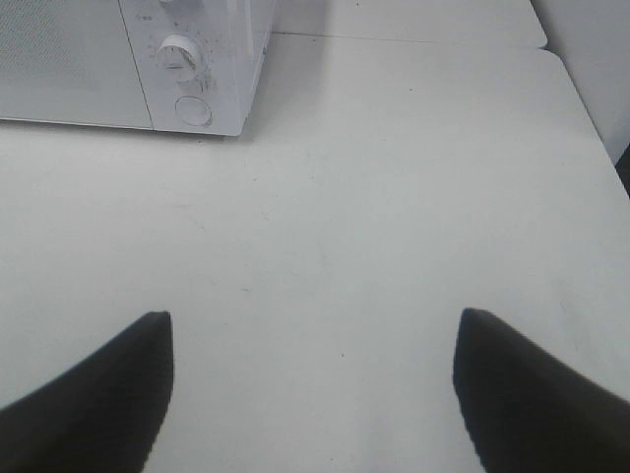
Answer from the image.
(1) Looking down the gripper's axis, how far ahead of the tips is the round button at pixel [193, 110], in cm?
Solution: Approximately 40.5 centimeters.
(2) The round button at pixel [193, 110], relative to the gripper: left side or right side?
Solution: I'd say left.
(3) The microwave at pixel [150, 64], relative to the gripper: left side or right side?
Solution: My answer: left.
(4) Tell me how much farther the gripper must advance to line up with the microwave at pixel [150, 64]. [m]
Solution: Around 0.384 meters to go.
